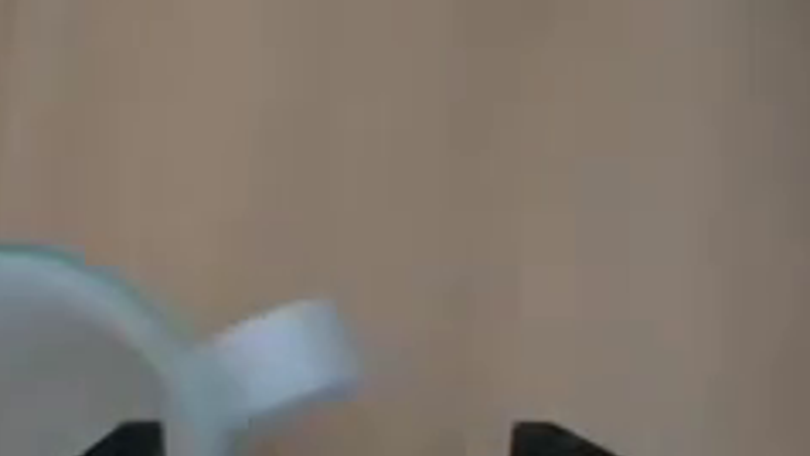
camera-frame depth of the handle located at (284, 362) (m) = 0.19
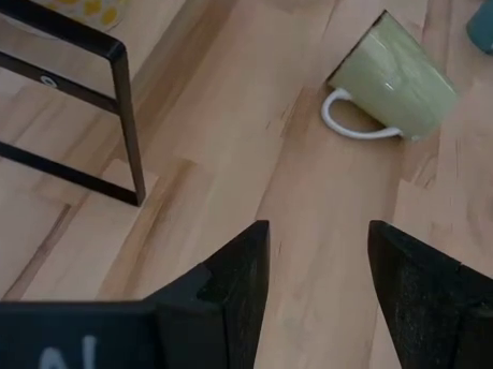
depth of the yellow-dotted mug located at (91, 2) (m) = 0.17
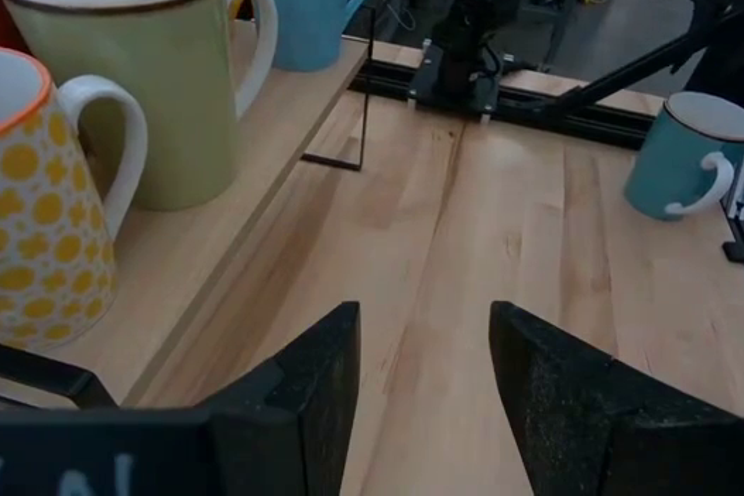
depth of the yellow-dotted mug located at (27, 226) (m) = 0.16
